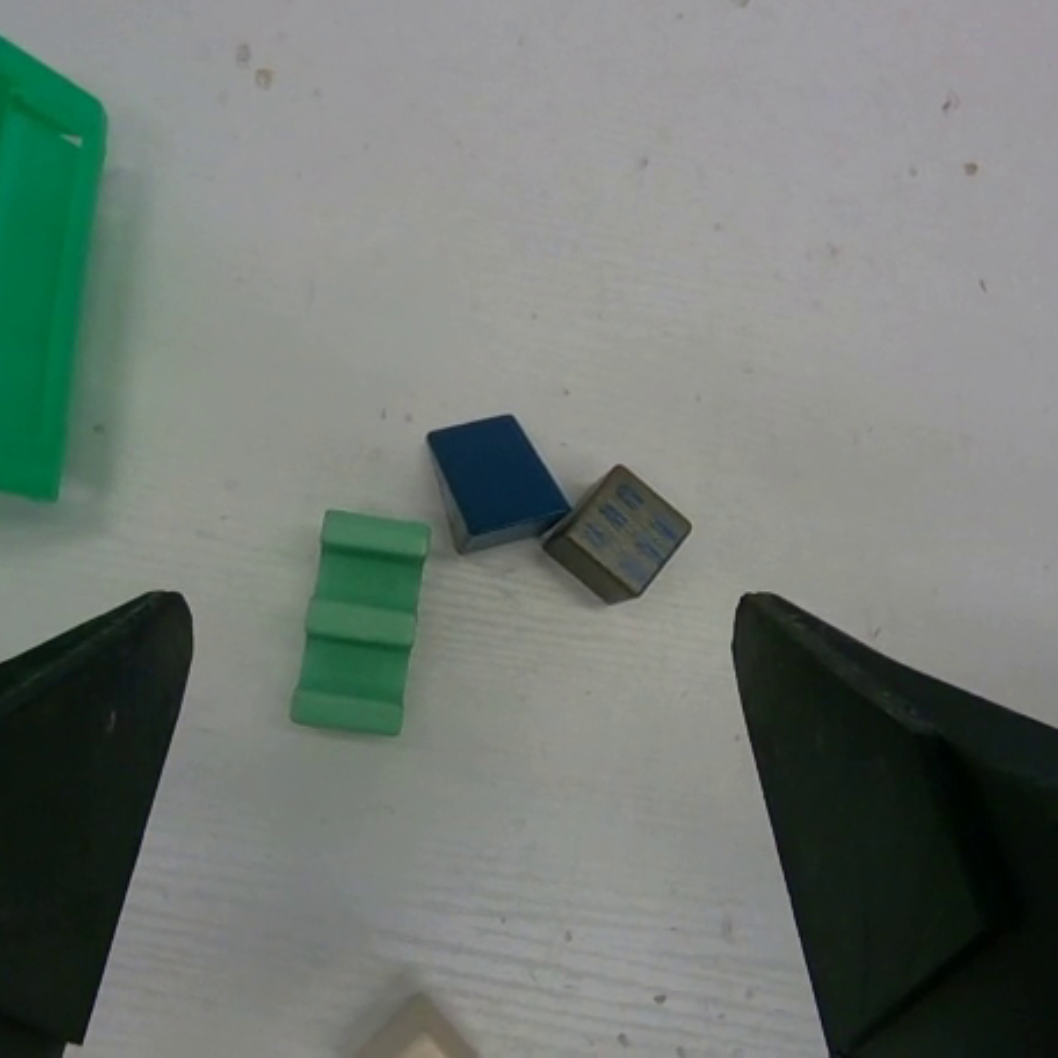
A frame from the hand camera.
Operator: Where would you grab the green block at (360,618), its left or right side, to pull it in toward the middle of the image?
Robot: right
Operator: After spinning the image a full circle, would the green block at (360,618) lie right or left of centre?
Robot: left
